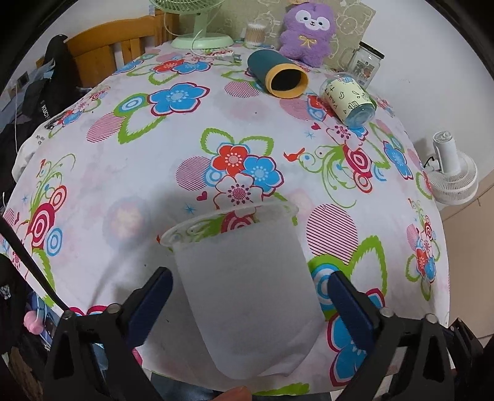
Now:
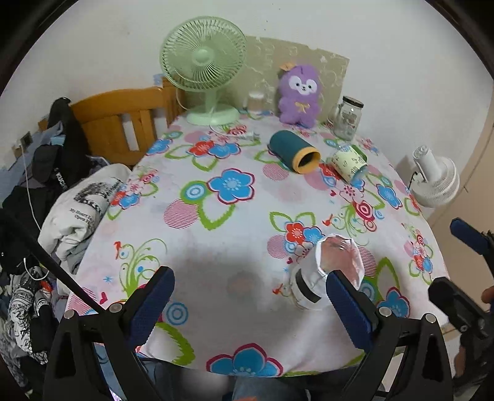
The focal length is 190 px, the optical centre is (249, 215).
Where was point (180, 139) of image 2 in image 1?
[151, 60]
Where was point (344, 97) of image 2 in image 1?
[361, 42]
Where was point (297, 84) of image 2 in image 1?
[305, 18]
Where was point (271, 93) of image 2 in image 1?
[276, 27]
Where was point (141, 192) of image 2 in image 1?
[85, 108]
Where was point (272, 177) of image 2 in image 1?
[232, 93]
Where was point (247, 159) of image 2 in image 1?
[212, 75]
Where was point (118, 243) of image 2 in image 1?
[43, 160]
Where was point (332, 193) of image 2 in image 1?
[315, 127]
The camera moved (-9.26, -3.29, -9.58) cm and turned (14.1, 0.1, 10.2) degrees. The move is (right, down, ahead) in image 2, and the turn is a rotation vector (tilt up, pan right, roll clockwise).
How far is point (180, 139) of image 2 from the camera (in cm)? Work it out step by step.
Same point in image 1: (151, 60)
Lens distortion: too large to triangulate
Estimated depth ≈ 44.2 cm
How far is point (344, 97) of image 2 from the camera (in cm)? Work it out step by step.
Same point in image 1: (361, 42)
Lens distortion: too large to triangulate
Estimated depth ≈ 45.3 cm
